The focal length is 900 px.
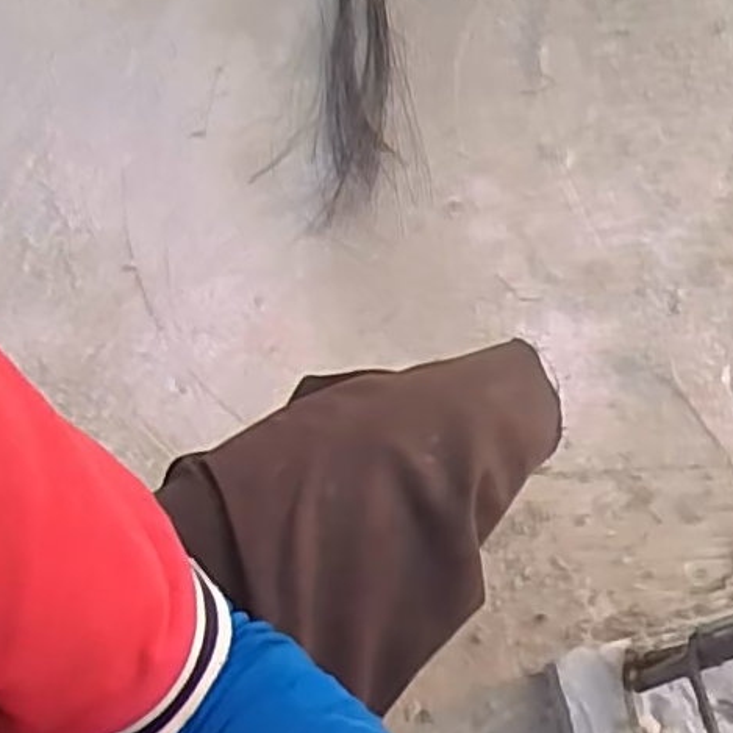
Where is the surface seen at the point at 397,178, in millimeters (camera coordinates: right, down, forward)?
(37, -216, 1021)

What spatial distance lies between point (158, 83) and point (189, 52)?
0.224 feet

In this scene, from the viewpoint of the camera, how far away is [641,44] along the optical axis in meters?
1.068

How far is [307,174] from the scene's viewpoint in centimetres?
103.4

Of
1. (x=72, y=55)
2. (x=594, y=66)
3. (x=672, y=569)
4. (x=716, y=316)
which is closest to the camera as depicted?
(x=672, y=569)

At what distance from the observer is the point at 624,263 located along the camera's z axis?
0.953m

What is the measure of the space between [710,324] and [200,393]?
0.528 meters

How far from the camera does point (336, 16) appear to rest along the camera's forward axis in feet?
3.787

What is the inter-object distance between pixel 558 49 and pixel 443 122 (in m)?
0.187

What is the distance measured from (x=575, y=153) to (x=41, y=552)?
864 mm

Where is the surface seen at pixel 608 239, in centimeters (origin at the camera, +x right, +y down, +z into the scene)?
(26.9, -14.1, 96.9)

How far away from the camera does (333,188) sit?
1021 mm

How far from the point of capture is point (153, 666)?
301 millimetres

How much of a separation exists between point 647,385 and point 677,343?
59 mm

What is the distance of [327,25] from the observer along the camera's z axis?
114.8 centimetres

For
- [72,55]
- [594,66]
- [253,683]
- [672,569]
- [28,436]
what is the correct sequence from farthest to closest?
[72,55] > [594,66] > [672,569] > [253,683] > [28,436]

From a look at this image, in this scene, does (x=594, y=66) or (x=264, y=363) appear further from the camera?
(x=594, y=66)

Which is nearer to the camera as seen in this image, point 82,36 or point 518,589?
point 518,589

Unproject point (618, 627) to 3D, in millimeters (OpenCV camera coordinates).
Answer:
(224, 231, 791)

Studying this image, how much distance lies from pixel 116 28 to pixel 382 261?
0.553 meters

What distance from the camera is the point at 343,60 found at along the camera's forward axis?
111.7 cm

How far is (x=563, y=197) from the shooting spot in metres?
0.988

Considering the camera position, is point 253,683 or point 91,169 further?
point 91,169
